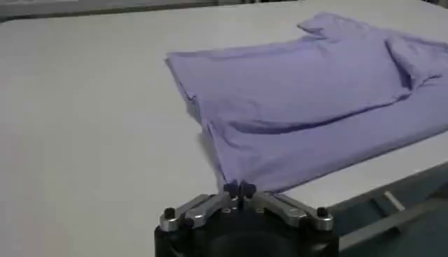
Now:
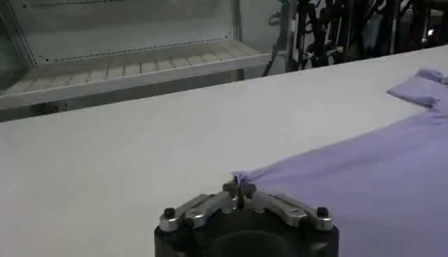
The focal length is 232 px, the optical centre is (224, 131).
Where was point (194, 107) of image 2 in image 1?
[162, 22]
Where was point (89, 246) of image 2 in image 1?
[97, 81]
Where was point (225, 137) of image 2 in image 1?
[179, 41]
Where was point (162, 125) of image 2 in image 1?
[137, 31]
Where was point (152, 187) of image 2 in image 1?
[130, 61]
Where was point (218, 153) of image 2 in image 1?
[172, 48]
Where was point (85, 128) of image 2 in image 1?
[81, 29]
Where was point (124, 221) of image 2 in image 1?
[114, 73]
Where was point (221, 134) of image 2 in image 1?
[177, 39]
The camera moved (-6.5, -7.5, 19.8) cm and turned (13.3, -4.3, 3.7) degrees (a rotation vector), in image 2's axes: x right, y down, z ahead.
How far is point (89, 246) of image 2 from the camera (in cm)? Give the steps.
Same point in image 1: (97, 81)
Lens distortion: small
Without the rotation = (97, 81) rotated by (-13.3, 4.3, -3.7) degrees = (120, 144)
Parallax in y = 144 - 246 = -102 px
Pixels from centre = 144 - 131 = 13 px
Depth = (focal length * move down - pixels from centre * move ahead) / parallax = (232 * (-7.5) - 13 * 19.8) / (-102) = (-1740 - 257.4) / (-102) = -1997.4 / (-102) = 19.6 cm
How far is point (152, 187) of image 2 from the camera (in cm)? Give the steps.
Same point in image 1: (130, 61)
Lens distortion: small
Without the rotation = (130, 61) rotated by (-13.3, 4.3, -3.7) degrees = (151, 123)
Parallax in y = 123 - 187 = -64 px
Pixels from centre = 123 - 131 = -8 px
Depth = (focal length * move down - pixels from centre * move ahead) / parallax = (232 * (-7.5) - (-8) * 19.8) / (-64) = (-1740 - (-158.4)) / (-64) = -1581.6 / (-64) = 24.7 cm
